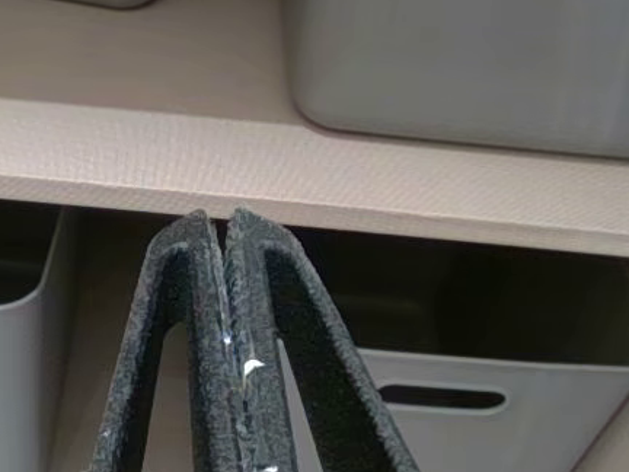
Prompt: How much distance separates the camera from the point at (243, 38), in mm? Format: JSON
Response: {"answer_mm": 580}

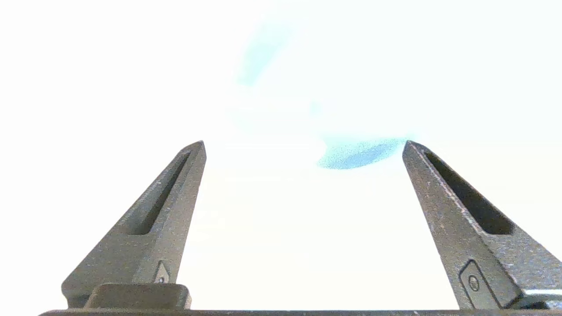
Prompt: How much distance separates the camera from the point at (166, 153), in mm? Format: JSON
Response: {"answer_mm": 175}

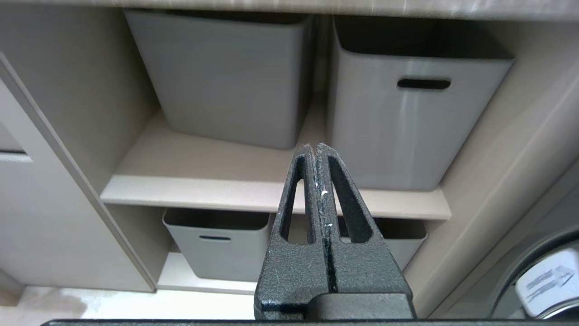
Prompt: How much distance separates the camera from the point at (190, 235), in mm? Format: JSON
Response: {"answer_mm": 697}

